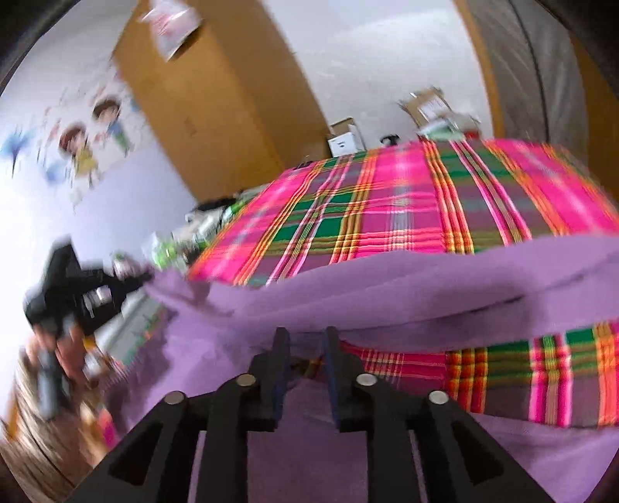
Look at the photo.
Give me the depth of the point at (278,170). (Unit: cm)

Around 97.9 cm.

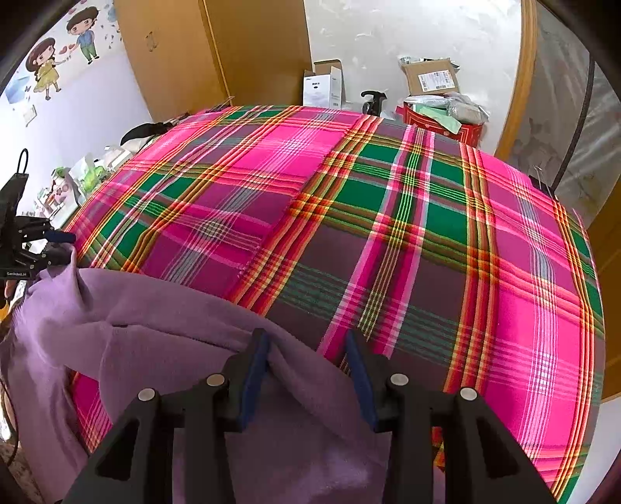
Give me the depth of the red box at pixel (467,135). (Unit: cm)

Around 56.5 cm.

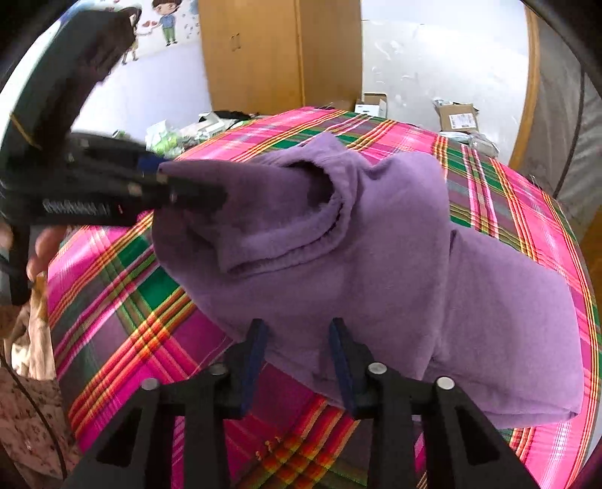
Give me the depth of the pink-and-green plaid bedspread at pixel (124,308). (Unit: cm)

Around 15.3 cm.

